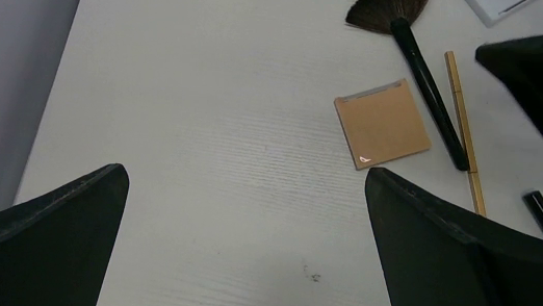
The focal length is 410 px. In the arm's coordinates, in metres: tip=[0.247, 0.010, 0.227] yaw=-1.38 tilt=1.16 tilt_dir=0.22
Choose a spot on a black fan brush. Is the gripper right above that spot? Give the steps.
Black fan brush: at (388, 10)
Where the gripper would land: (271, 213)
Gap right in the image ≈ 0.111 m
Gap up in the image ≈ 0.185 m
Image right, in the arm's axes = (cos(yaw), sin(yaw)) = (cos(-1.38), sin(-1.38)) = (0.190, -0.982)
Image up, in the arm's axes = (-sin(yaw), cos(yaw)) = (0.982, 0.190)
Move = gap right * image right + gap up * image up = 0.111 * (0.190, -0.982) + 0.185 * (0.982, 0.190) = (0.203, -0.074) m
Goal = tip + move = (0.247, 0.010) + (0.203, -0.074) = (0.450, -0.064) m
Length of the move = sqrt(0.203^2 + (-0.074)^2) = 0.216 m
Lined up (within 0.02 m)? 0.216 >= 0.02, so no
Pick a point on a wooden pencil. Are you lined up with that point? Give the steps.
Wooden pencil: at (474, 180)
Where the gripper would land: (271, 213)
Gap right in the image ≈ 0.174 m
Gap up in the image ≈ 0.026 m
Image right, in the arm's axes = (cos(yaw), sin(yaw)) = (cos(-1.38), sin(-1.38)) = (0.190, -0.982)
Image up, in the arm's axes = (-sin(yaw), cos(yaw)) = (0.982, 0.190)
Move = gap right * image right + gap up * image up = 0.174 * (0.190, -0.982) + 0.026 * (0.982, 0.190) = (0.059, -0.166) m
Goal = tip + move = (0.247, 0.010) + (0.059, -0.166) = (0.306, -0.156) m
Length of the move = sqrt(0.059^2 + (-0.166)^2) = 0.176 m
Lined up (within 0.02 m)? 0.176 >= 0.02, so no
